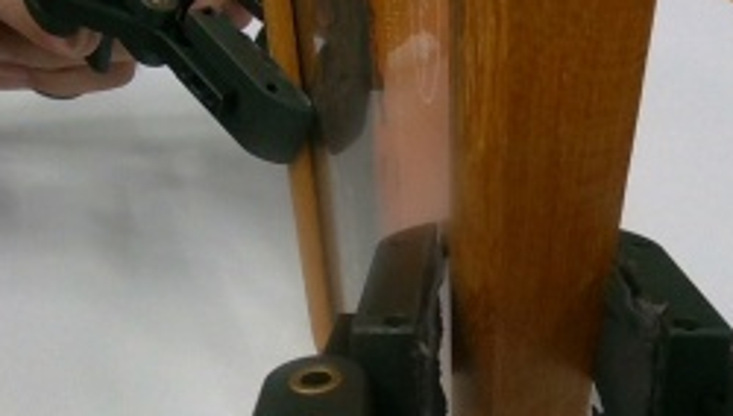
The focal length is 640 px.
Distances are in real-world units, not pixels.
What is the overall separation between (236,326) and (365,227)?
0.136 meters

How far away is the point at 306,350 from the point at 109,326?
0.267 ft

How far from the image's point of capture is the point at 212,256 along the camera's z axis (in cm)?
29.1

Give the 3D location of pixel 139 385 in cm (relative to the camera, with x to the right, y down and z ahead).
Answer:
(-8.3, 6.6, 24.5)

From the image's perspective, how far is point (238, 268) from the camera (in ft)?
0.934

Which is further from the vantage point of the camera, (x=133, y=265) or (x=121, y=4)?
(x=133, y=265)

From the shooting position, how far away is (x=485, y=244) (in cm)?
7.7

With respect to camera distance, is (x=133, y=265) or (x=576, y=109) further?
(x=133, y=265)

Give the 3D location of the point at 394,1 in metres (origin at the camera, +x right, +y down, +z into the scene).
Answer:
(0.004, -0.030, 0.096)

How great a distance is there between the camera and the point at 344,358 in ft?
0.238

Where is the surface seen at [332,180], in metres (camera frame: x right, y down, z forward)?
(-0.008, -0.007, 0.167)

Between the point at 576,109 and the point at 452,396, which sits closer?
the point at 576,109

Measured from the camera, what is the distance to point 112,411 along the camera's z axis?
0.780ft

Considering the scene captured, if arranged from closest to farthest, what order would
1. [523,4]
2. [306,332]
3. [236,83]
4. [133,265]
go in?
[523,4], [236,83], [306,332], [133,265]

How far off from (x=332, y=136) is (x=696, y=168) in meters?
0.228

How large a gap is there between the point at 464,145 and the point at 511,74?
0.011 meters

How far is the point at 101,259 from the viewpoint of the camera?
296 mm

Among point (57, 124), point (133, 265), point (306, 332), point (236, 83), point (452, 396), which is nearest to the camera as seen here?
point (452, 396)

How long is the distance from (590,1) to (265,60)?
0.124 metres

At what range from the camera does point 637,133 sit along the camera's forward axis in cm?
33.0

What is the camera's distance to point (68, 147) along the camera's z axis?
35.9 centimetres

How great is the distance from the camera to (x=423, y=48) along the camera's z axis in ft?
0.282

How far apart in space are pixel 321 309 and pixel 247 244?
95 millimetres
